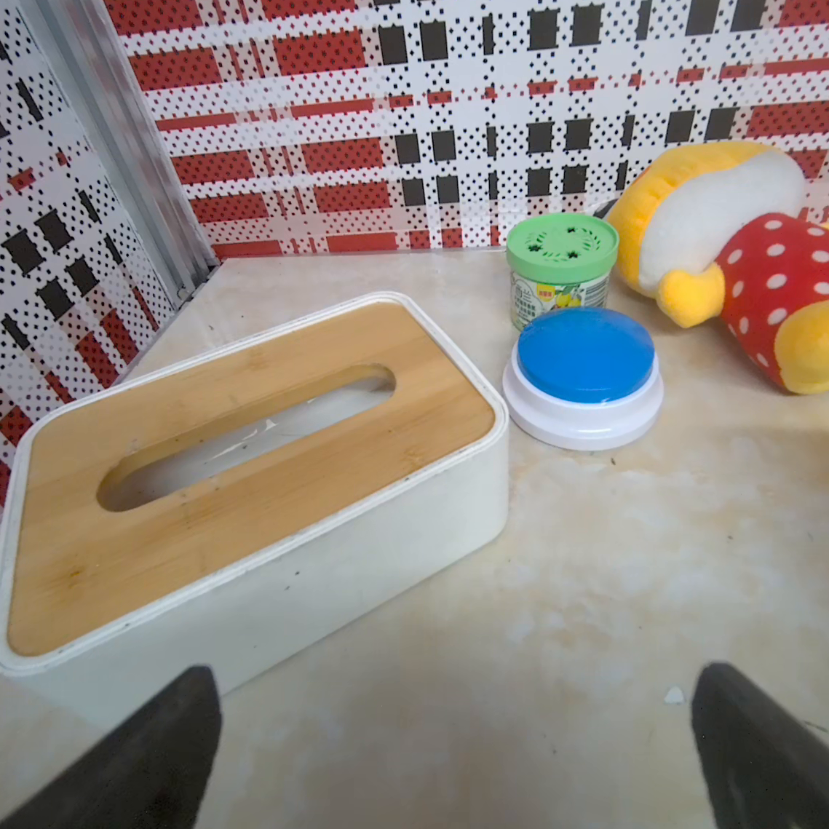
**Question:** What's the actual width across the blue disc? No need to be exact. Use a full sentence.
**Answer:** The physical width of the blue disc comes out to 3 inches.

**Question:** How far are the blue disc located at 585,348 and the yellow plush toy located at 827,308 from each other? No need to be exact. Use a full sentence.
**Answer:** distance from the blue disc located at 585,348 to the yellow plush toy located at 827,308 is roughly 4 inches

